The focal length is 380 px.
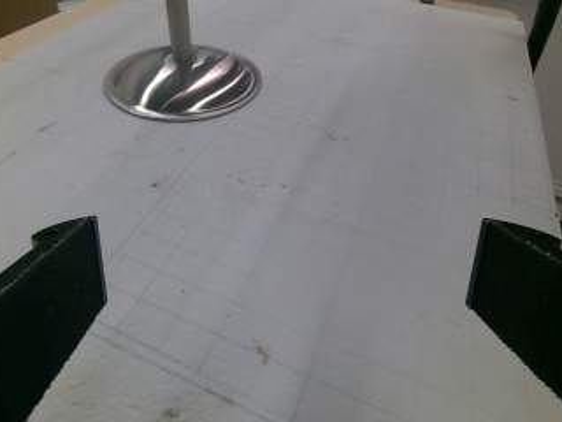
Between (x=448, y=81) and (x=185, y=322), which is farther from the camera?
(x=448, y=81)

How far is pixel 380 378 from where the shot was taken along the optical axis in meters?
0.182

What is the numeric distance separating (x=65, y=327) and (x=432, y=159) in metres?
0.289

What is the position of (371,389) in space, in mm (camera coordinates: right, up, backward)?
(41, -82, -178)

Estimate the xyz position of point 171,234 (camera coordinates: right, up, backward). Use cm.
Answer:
(-6.7, -1.5, -22.9)

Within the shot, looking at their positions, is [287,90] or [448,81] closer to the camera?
[287,90]

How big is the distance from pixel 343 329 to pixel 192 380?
79 mm

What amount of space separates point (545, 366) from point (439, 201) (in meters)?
0.209

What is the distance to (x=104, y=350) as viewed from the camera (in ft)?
0.578

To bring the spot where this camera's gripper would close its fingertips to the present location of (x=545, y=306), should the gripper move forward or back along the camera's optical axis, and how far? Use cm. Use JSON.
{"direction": "back", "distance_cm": 3.8}

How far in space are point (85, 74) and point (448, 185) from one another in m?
0.338

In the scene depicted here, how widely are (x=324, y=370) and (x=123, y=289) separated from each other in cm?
11.2

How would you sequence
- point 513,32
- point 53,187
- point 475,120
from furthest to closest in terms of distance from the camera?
1. point 513,32
2. point 475,120
3. point 53,187

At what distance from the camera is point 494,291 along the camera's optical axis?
0.088 meters

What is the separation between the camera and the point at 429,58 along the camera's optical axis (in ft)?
1.422

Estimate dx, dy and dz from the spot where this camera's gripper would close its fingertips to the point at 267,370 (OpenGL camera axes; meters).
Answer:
(-0.006, -0.067, -0.065)

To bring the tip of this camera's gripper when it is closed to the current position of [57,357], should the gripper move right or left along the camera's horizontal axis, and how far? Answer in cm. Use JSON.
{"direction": "left", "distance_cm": 4.3}

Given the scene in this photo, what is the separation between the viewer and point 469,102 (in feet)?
1.221

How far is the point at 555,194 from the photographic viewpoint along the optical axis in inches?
49.96

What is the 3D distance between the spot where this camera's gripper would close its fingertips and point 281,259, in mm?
112

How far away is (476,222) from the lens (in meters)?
0.262

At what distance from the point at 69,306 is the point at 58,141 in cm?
25.5

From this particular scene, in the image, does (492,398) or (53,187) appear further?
(53,187)

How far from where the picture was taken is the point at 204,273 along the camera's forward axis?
0.212 metres

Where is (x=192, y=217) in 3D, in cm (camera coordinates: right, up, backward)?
(-5.7, -0.4, -24.1)

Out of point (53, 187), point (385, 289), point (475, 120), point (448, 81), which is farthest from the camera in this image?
point (448, 81)

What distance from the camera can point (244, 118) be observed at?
0.322 metres
